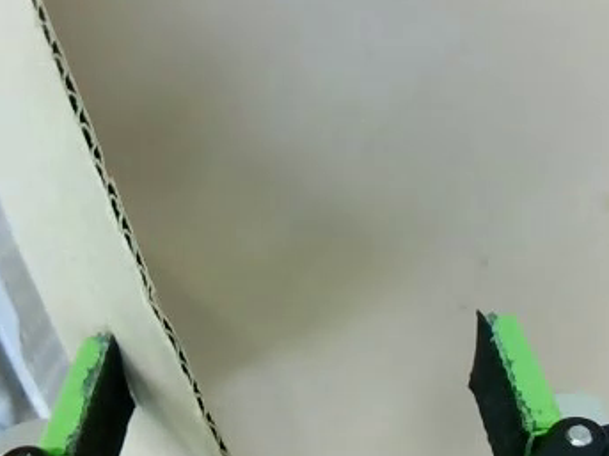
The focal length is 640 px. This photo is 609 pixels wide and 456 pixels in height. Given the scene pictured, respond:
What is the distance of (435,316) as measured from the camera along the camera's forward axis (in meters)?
0.334

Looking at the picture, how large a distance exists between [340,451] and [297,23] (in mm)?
227

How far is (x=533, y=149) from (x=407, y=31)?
90mm

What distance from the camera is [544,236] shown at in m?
0.331

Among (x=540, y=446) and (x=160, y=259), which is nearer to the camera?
(x=540, y=446)

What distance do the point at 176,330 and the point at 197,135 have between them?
100mm

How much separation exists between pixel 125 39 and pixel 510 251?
0.733 feet

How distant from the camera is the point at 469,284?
0.332m

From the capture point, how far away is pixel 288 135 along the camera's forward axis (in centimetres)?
31.1

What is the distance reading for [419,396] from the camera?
1.120 feet

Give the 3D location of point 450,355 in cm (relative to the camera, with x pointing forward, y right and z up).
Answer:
(33.8, 7.8, -6.9)

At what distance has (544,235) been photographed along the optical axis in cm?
33.0

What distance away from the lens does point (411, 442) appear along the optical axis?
34.6cm

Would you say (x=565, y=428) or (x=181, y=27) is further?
(x=181, y=27)

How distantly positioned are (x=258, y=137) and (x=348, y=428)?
16.3 centimetres

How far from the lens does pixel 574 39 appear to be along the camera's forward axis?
313 mm

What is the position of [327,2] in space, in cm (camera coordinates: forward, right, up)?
(30.1, 1.2, 10.9)

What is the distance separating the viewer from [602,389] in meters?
0.351

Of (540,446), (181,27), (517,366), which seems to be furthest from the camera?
(181,27)

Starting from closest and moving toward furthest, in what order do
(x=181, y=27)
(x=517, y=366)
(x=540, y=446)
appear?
(x=540, y=446) → (x=517, y=366) → (x=181, y=27)

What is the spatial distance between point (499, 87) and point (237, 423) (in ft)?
0.729

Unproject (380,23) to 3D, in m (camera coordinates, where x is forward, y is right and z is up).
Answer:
(0.304, 0.038, 0.099)

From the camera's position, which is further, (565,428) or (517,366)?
(517,366)
